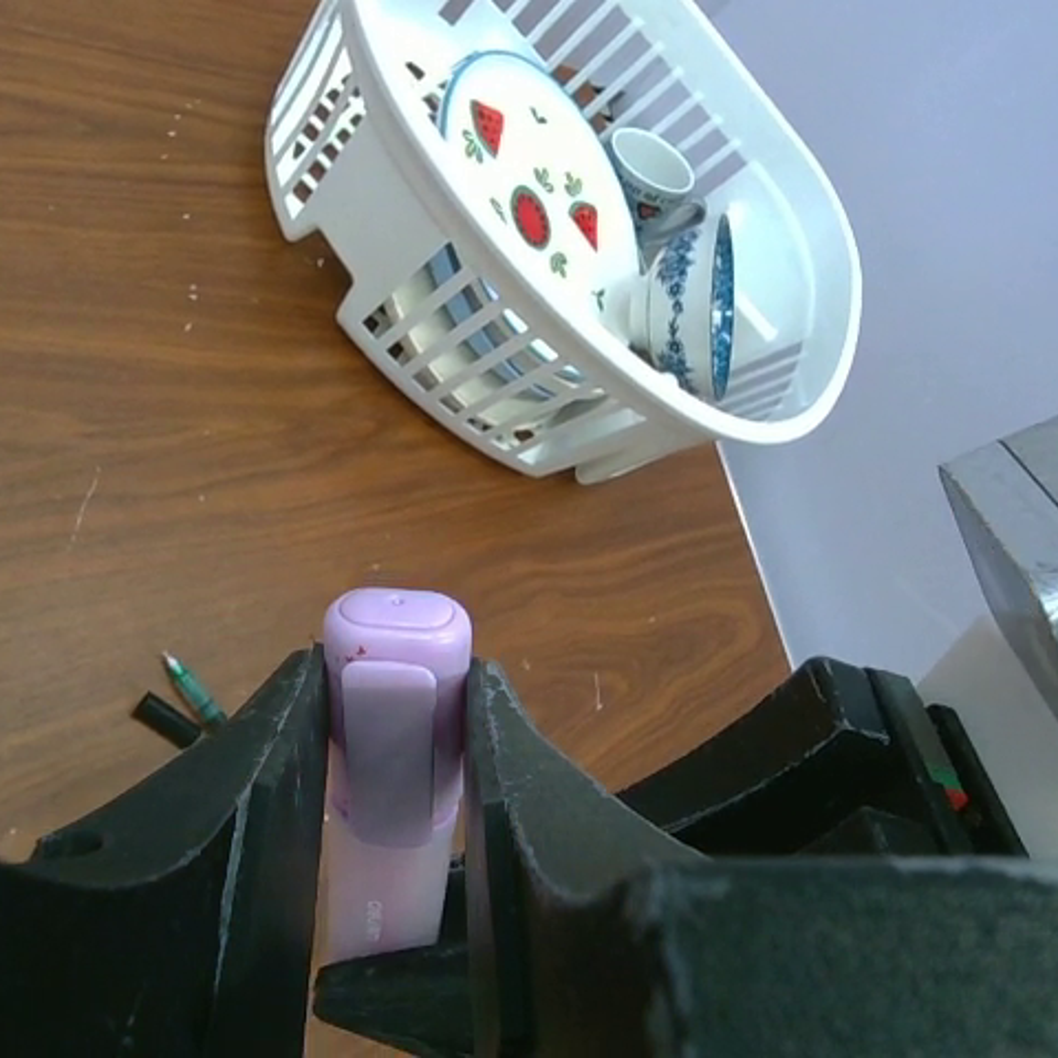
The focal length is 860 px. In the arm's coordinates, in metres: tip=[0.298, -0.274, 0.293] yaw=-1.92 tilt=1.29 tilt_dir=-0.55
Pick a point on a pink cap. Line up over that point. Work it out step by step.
Pink cap: at (397, 664)
Spot straight below the gripper: (396, 677)
Error right in the image: about -0.010 m
Error up in the image: about -0.002 m
Image right, in the arm's axes = (cos(yaw), sin(yaw)) = (cos(-1.92), sin(-1.92)) = (-0.342, -0.940)
Image up, in the arm's axes = (-sin(yaw), cos(yaw)) = (0.940, -0.342)
Move = error right * image right + error up * image up = -0.010 * (-0.342, -0.940) + (-0.002) * (0.940, -0.342) = (0.002, 0.010) m
Target = tip + move = (0.298, -0.274) + (0.002, 0.010) = (0.300, -0.264) m
Distance to move = sqrt(0.002^2 + 0.010^2) = 0.010 m
Lined up before the move (within 0.02 m)? 0.010 < 0.02, so yes
